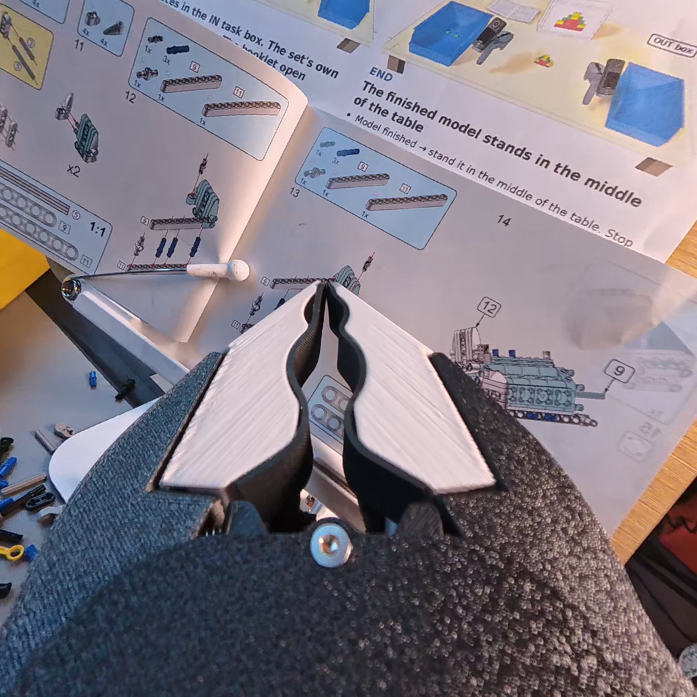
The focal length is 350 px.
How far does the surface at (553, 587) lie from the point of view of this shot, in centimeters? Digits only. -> 5.5
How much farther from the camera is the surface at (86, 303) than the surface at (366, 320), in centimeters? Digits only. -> 5.2
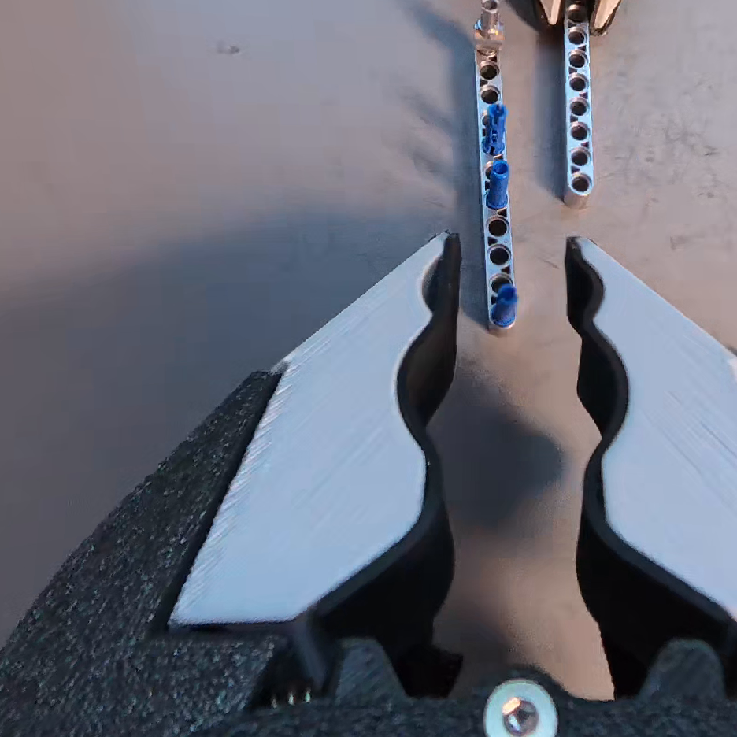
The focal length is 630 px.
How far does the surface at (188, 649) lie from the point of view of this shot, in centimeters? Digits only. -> 6.9
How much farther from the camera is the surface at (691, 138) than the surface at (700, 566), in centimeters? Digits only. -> 10.2
